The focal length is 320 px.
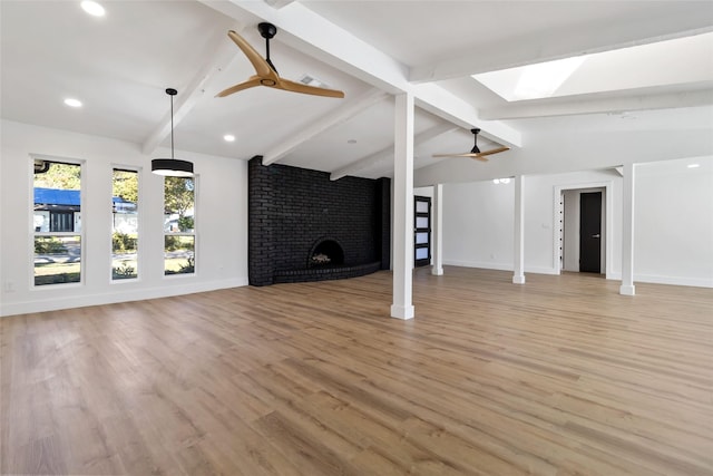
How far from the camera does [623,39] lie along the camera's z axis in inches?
111

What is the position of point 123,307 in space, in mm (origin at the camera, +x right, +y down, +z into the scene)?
(-3392, 1004, 4703)

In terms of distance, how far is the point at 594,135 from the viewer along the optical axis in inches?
234

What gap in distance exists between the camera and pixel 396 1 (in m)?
2.64

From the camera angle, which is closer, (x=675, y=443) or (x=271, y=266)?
(x=675, y=443)

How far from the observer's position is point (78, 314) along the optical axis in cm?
427

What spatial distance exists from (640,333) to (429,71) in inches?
143

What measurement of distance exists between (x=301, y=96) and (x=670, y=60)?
4463 mm

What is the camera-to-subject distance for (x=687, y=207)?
6203 mm

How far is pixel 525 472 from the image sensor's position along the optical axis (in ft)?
4.80

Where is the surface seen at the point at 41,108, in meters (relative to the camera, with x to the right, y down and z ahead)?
(-3.88, -1.59, 3.99)

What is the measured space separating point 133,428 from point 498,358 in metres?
2.64

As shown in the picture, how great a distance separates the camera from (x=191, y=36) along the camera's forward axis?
2.92 metres

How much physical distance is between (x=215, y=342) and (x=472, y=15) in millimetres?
3789

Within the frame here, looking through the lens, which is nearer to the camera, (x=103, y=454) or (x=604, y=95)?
(x=103, y=454)

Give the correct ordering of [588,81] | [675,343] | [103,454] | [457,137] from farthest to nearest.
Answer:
[457,137]
[588,81]
[675,343]
[103,454]

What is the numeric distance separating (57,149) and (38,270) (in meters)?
1.71

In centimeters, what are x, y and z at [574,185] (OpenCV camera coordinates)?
(512, -123, 761)

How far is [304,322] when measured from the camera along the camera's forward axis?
386 cm

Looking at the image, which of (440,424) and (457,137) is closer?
(440,424)

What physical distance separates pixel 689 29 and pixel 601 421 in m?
3.14

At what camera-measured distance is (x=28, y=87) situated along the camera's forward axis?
139 inches

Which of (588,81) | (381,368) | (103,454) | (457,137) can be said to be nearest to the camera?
(103,454)
